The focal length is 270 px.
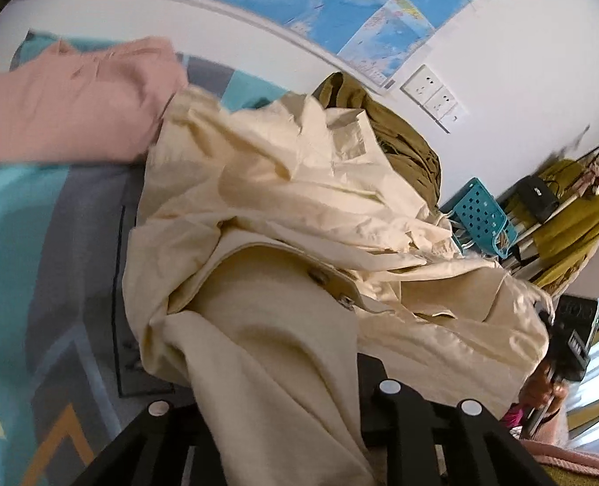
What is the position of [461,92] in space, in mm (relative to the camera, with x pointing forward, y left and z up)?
(522, -398, 394)

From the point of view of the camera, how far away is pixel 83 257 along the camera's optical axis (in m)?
0.153

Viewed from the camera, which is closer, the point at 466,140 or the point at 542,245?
the point at 466,140

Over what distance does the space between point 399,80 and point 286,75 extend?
24.2 cm

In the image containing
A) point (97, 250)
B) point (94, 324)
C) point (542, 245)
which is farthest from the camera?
point (542, 245)

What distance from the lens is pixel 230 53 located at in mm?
364

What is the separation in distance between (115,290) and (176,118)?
0.151 metres

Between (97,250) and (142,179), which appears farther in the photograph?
(142,179)

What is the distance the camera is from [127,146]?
0.651 feet

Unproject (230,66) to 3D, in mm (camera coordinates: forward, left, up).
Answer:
(383, 120, 304)

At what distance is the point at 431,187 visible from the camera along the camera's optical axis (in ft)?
1.848

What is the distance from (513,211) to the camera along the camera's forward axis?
97.8cm

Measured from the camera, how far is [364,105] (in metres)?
0.500

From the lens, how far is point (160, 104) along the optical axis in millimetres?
219

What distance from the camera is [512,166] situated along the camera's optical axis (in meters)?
0.838

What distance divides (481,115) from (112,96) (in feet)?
2.743

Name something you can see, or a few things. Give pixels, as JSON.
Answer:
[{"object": "bed", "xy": [12, 248]}]

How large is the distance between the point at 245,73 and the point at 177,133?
28.1 centimetres
